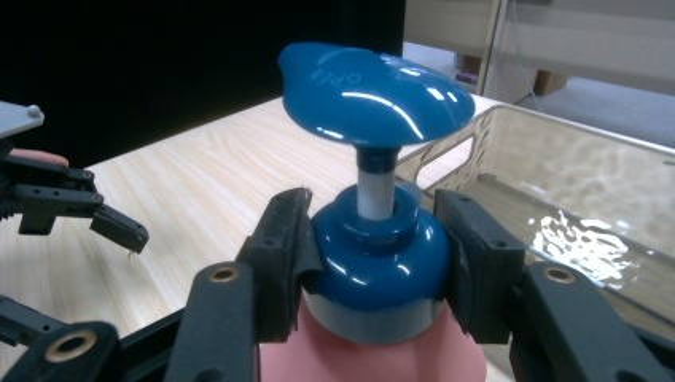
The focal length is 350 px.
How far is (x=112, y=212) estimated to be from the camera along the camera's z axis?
9.77 inches

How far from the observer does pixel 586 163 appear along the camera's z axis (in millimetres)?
278

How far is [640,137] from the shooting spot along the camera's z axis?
1577mm

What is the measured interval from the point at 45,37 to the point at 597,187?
36.09 inches

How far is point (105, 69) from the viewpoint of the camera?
765 millimetres

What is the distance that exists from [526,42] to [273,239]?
174.1 centimetres

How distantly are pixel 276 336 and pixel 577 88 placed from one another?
8.251ft

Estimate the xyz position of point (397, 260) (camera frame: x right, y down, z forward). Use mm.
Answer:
(12, 13, 67)

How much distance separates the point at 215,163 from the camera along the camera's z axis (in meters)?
0.408

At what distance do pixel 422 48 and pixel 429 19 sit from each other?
1089 millimetres

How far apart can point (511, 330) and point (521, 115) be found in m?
0.281

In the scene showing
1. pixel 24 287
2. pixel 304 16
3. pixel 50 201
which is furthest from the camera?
pixel 304 16

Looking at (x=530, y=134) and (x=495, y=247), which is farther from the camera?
(x=530, y=134)

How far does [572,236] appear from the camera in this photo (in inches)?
11.14

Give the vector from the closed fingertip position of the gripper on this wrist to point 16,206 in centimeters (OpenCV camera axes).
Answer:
(-21.3, 0.3, 10.7)

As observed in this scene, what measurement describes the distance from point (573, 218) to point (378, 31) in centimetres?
128.5

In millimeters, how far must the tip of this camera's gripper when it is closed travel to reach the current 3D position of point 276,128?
381

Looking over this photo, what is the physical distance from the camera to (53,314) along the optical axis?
0.254 m

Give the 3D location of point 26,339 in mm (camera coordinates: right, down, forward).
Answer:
(-167, 80, 186)

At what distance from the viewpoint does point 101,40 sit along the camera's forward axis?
0.741 m

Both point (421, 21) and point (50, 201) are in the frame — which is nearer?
point (50, 201)

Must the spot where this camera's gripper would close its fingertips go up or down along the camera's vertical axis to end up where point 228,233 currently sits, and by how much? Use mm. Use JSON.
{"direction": "down", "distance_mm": 32}

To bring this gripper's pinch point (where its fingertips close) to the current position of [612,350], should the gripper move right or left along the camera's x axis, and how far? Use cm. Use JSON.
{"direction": "right", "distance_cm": 3.0}

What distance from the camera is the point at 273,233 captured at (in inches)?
2.92

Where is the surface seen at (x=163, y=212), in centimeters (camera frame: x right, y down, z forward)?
(-17.2, 2.1, 34.1)

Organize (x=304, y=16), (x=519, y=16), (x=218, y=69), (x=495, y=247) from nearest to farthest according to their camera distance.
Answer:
1. (x=495, y=247)
2. (x=218, y=69)
3. (x=304, y=16)
4. (x=519, y=16)

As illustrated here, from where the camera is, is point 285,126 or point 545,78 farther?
point 545,78
